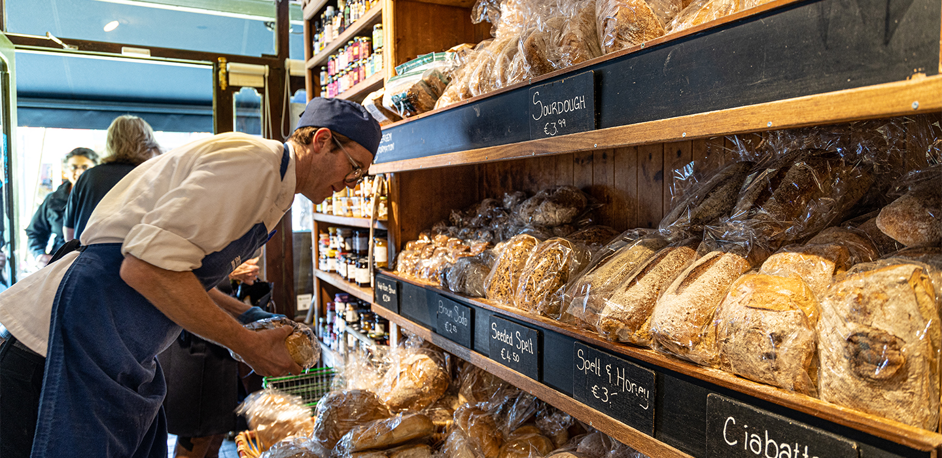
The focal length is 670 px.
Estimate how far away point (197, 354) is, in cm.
248.1
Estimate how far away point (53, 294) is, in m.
1.44
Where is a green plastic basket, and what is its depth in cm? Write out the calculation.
Position in the image: (304, 383)
Opposite edges: (262, 385), (333, 382)
Size in the image = √((333 - 262)² + (385 - 382)²) = 71 px
Real size ≈ 27.1 cm
Depth = focal length × real size / size in the image = 670 × 27.1 / 71 = 255.7 cm
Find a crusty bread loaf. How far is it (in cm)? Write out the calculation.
Position in the image: (768, 332)
Opposite edges: (742, 275), (800, 392)
Size in the image = √((800 - 742)² + (392 - 275)²) = 131 px
Real size ≈ 18.1 cm
Depth = focal length × real size / size in the image = 670 × 18.1 / 131 = 92.6 cm
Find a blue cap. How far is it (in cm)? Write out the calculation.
Position in the image: (343, 121)
Opposite edges: (305, 106), (381, 136)
Size in the image = √((381 - 305)² + (136 - 106)²) = 82 px
Real size ≈ 20.8 cm
Depth = focal length × real size / size in the image = 670 × 20.8 / 82 = 170.0 cm
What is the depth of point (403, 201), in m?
2.17
